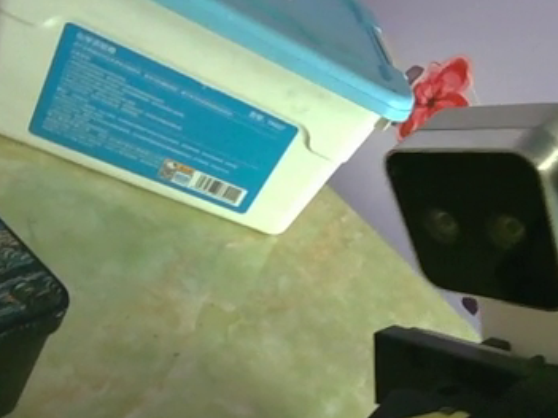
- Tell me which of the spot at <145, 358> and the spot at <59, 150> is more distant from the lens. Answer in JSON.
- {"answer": "spot at <59, 150>"}
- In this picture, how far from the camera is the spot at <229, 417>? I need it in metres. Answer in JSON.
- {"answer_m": 0.407}
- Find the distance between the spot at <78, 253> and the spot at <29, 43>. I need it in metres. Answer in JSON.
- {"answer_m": 0.148}
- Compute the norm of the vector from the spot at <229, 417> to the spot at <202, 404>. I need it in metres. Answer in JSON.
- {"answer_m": 0.020}
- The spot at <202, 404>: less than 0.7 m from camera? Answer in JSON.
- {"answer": true}
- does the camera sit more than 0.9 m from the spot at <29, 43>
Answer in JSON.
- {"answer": false}
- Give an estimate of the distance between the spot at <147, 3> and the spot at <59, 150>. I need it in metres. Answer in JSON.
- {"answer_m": 0.149}
